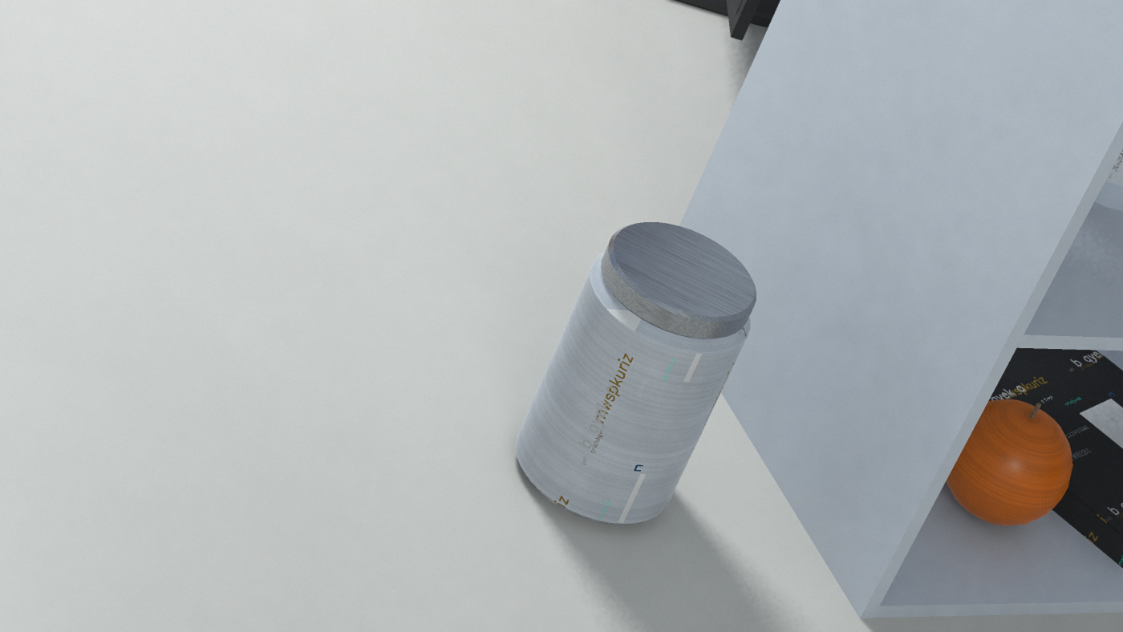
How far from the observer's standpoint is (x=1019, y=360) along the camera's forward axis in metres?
2.028

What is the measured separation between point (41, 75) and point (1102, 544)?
667mm

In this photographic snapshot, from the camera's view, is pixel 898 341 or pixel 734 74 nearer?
pixel 898 341

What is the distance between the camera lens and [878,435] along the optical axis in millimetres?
1801

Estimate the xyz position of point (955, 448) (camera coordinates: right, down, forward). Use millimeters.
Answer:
(204, 69, 1748)

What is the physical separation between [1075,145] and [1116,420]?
0.386 metres

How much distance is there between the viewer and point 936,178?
176.2cm

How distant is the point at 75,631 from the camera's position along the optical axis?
1.591 m

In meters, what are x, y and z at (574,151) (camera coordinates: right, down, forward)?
(0.008, -0.102, 2.094)

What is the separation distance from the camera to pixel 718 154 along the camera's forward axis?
1.947m

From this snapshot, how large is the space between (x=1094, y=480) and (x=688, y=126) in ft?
1.250

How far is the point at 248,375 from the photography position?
179.6 centimetres

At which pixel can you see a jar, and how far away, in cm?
(636, 373), 173.7 cm

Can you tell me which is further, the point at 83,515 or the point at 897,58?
the point at 897,58

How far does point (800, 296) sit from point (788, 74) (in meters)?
0.125

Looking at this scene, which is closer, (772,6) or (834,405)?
(834,405)

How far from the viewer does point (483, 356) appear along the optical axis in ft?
6.185

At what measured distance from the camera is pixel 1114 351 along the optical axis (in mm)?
2109
